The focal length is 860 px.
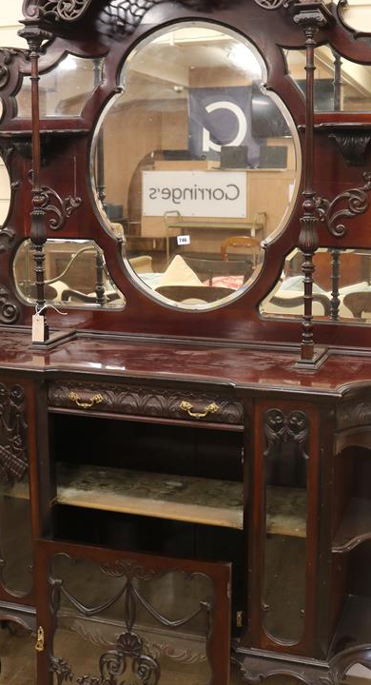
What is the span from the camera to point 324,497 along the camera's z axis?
2.48m

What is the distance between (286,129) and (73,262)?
90cm

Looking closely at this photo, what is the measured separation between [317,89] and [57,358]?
3.92 feet

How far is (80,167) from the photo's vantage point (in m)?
3.01

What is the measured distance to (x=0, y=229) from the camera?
10.4 feet

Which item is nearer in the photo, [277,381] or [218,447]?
[277,381]

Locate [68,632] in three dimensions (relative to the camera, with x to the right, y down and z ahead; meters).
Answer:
(-0.36, 0.90, 2.73)

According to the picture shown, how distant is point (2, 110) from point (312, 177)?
4.11ft

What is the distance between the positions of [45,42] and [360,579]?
7.12ft

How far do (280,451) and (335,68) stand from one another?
3.99 ft

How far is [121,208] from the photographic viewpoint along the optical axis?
2.99m

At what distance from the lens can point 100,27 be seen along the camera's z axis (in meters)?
2.90

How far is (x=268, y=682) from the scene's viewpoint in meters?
3.10

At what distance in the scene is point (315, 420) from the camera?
2.42 m

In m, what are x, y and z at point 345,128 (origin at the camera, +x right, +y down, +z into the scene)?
(0.49, -0.66, 2.62)

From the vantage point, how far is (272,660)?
261cm

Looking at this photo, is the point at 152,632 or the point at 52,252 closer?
the point at 152,632

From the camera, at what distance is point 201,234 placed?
291 cm

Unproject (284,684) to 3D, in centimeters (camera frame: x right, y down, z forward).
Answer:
(35, 120, 308)

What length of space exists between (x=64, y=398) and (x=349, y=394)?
88cm

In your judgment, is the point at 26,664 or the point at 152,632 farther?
the point at 26,664
